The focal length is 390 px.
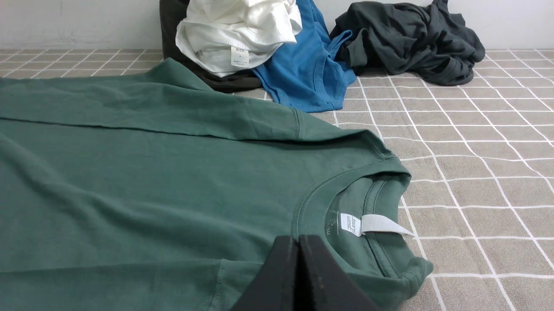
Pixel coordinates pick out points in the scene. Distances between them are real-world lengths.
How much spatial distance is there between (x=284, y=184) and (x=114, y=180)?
6.18 inches

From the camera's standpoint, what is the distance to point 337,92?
0.556 meters

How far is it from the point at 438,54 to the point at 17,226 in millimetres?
602

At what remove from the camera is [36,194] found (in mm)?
340

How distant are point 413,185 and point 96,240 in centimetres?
28.5

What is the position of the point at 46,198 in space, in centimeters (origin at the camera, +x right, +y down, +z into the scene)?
(-20.4, 3.1, 33.7)

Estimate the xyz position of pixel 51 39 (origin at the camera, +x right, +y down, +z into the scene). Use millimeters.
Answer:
(-439, -231, 739)

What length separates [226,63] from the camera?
0.563m

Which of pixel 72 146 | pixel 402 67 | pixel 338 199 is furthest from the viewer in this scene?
pixel 402 67

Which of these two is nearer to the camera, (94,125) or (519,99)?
(94,125)

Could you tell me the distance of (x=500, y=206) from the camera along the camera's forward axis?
0.355 meters

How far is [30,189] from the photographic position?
0.345m

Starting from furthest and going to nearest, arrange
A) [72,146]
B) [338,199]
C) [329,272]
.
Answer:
[72,146] → [338,199] → [329,272]

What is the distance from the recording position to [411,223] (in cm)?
33.8

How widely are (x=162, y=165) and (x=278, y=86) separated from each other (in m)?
0.247

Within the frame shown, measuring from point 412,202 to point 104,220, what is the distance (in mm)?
266

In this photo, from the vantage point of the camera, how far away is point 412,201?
363mm

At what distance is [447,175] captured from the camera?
39.7 cm

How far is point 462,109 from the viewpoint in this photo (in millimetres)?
526

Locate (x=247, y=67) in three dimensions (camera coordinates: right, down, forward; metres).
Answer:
(-0.054, -0.138, 0.566)

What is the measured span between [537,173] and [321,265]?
1.284 feet

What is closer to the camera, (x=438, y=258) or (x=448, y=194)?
(x=438, y=258)

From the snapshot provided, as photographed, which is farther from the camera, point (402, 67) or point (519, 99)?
point (402, 67)
